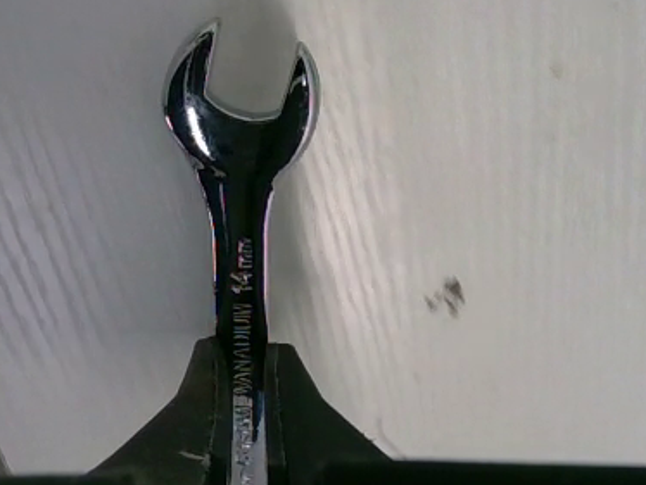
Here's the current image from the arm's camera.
1. How far is the spot at pixel x=30, y=349 from me, looking through this camera? No need to be exact.
15 cm.
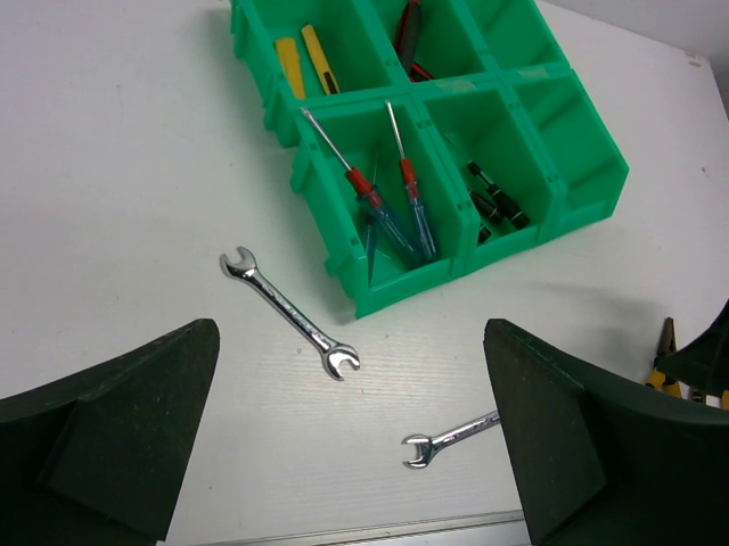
2. How far is the spot at pixel x=186, y=341 from me, looking through this camera? No need to be exact.
12 cm.
